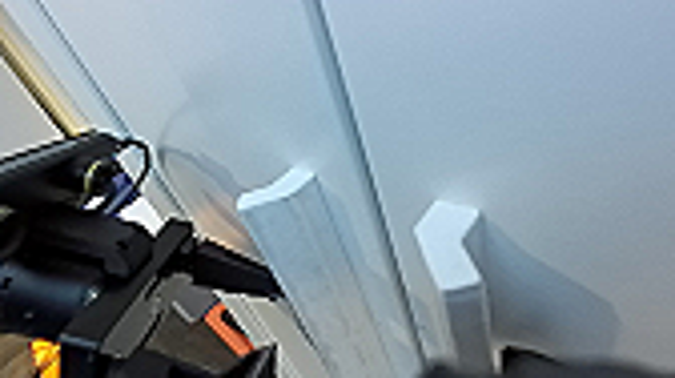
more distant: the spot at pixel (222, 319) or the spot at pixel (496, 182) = the spot at pixel (222, 319)
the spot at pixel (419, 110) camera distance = 94 millimetres
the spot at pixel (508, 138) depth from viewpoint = 82 millimetres
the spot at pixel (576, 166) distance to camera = 75 millimetres
